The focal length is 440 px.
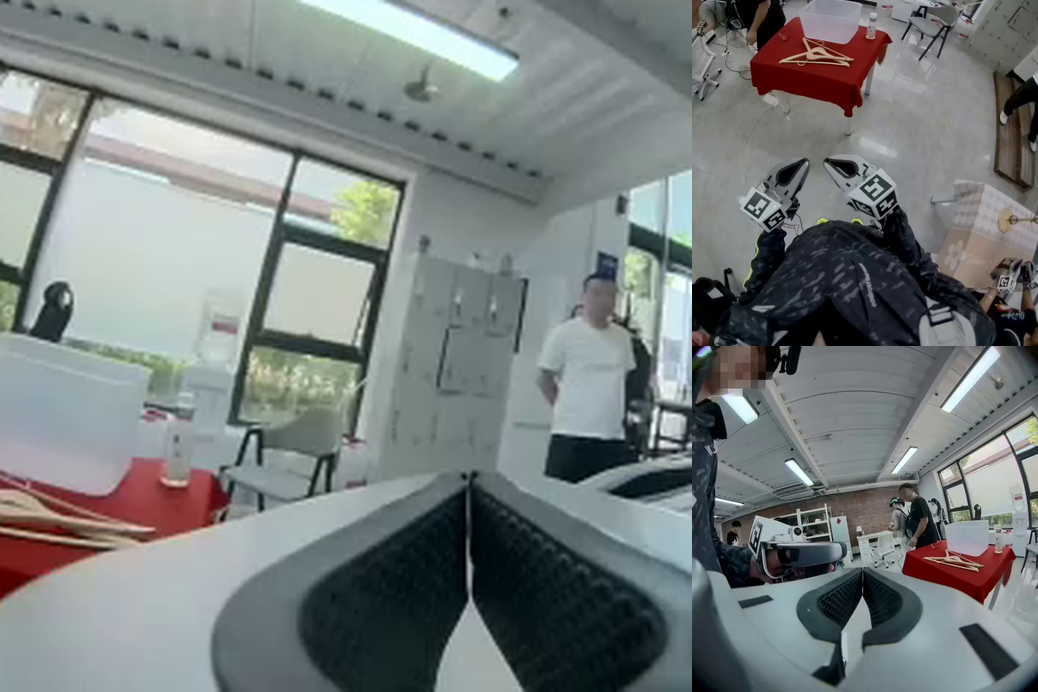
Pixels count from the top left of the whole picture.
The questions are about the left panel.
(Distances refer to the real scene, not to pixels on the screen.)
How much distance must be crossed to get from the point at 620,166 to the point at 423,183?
147.5 centimetres

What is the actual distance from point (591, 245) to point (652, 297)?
824 millimetres

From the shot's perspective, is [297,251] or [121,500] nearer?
[121,500]

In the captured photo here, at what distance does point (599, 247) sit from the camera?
2.98 metres

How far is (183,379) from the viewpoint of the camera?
2992 millimetres

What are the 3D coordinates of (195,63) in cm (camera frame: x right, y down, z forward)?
(-112.4, -182.2, 264.4)

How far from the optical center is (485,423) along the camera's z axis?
3062 mm

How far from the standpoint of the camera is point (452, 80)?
252.1 cm

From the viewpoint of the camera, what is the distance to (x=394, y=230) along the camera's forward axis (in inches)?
129.17

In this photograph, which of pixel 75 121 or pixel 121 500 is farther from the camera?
pixel 75 121

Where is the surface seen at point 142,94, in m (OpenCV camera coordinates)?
(-1.500, -1.626, 2.755)

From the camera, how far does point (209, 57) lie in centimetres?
274.1

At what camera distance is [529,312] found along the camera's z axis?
2.98 meters

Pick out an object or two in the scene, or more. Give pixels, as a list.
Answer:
- hangers (7, 512)

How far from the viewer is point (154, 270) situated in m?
2.96

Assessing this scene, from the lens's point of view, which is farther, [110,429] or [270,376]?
[270,376]

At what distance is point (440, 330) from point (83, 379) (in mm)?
2359

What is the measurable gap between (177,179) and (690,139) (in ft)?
11.44
